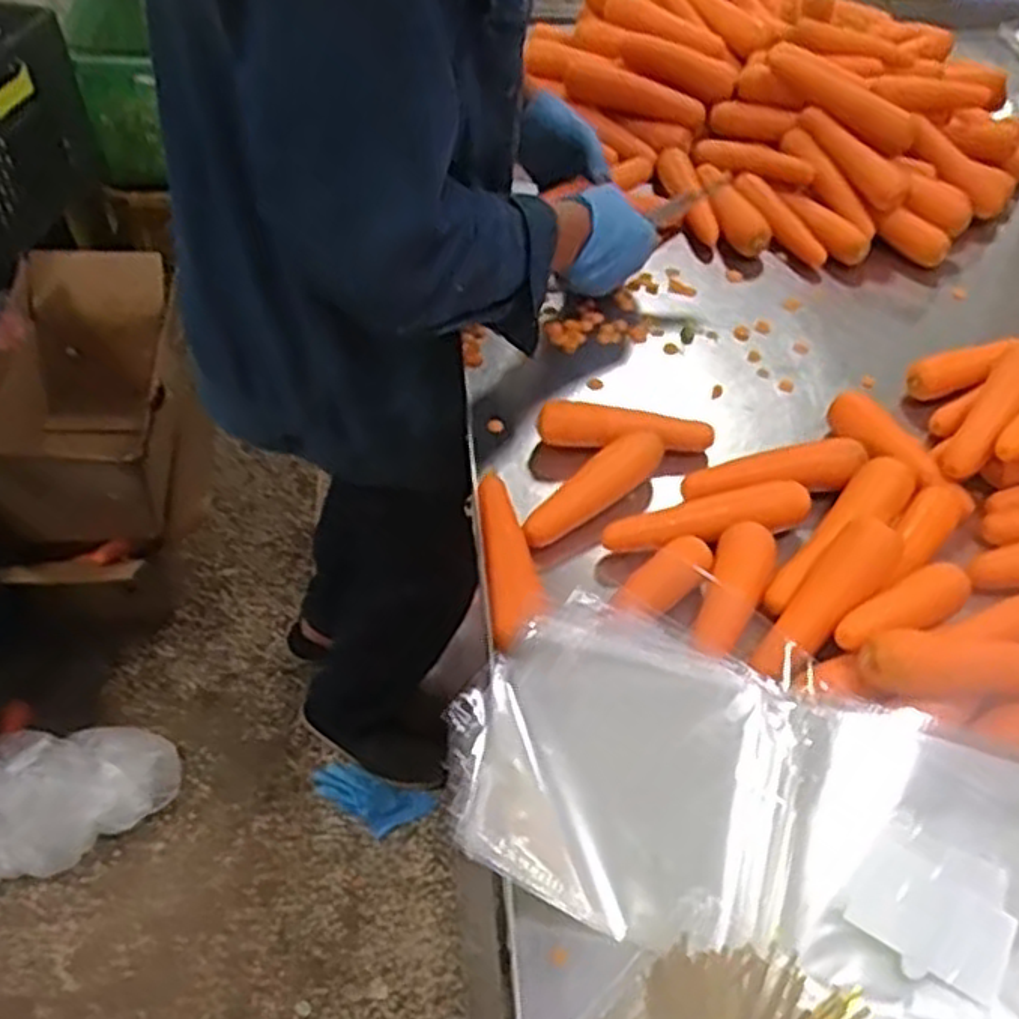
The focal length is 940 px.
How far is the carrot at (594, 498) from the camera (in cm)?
79.5
